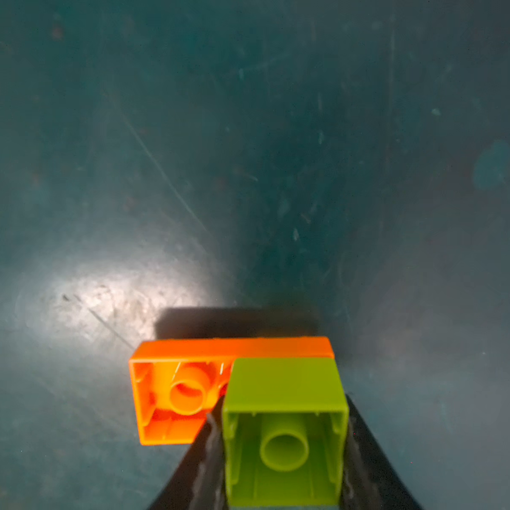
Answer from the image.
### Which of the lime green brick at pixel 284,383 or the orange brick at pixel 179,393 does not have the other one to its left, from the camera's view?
the orange brick

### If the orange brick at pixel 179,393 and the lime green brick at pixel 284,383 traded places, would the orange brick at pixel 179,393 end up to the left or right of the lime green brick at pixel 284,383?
right

